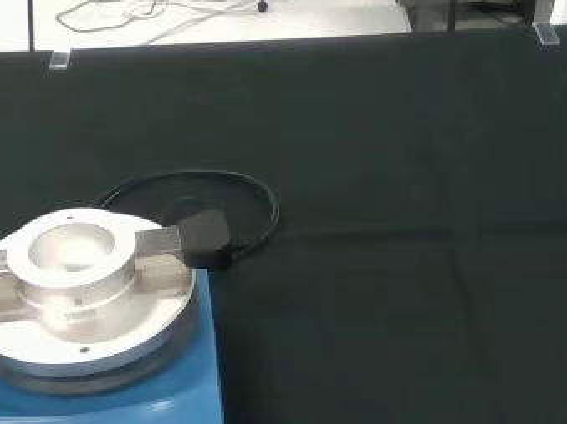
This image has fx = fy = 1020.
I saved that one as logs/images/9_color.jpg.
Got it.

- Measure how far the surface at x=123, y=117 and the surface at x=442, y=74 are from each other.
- 312 mm
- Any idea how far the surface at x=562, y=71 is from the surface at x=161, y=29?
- 1904 mm
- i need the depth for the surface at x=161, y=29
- 2782 mm
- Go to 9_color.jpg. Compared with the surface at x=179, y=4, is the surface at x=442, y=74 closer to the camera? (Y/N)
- Y
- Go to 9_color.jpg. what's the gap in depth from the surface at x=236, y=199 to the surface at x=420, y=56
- 194 mm
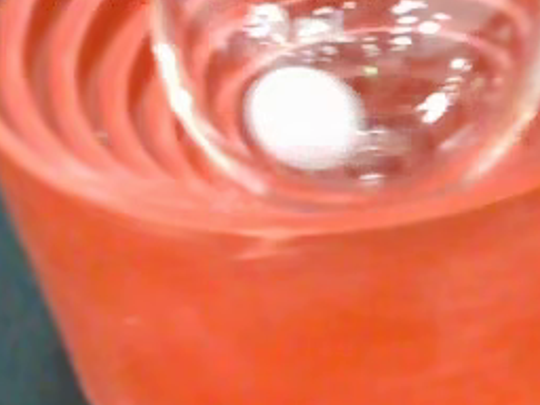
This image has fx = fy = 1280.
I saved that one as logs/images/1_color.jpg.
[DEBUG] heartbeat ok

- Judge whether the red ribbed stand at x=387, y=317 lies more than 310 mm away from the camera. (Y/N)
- N
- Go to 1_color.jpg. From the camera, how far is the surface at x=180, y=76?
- 154 mm
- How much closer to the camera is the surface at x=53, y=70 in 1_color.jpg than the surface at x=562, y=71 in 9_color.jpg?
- 848 mm
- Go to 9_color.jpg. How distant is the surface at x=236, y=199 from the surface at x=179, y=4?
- 2144 mm
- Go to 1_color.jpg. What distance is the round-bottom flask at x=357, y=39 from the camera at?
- 148 mm
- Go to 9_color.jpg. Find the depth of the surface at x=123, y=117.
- 957 mm
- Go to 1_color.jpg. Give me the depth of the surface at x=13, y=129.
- 144 mm
